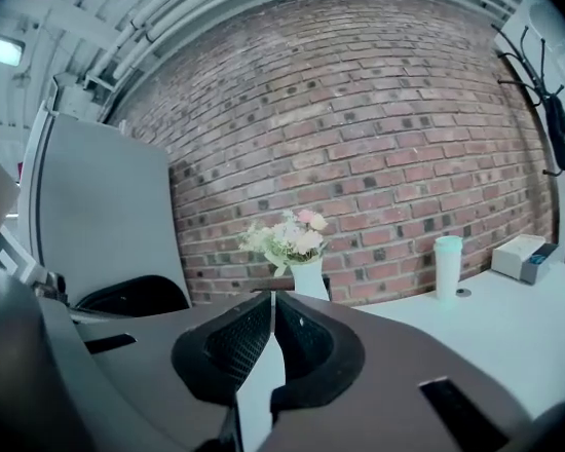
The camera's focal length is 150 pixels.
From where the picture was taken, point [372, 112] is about 42 centimeters away.
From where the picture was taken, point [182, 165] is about 62 centimeters away.
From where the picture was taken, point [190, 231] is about 64 centimeters away.
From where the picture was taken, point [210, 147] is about 58 centimeters away.
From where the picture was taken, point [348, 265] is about 49 centimeters away.
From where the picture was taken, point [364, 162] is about 45 centimeters away.
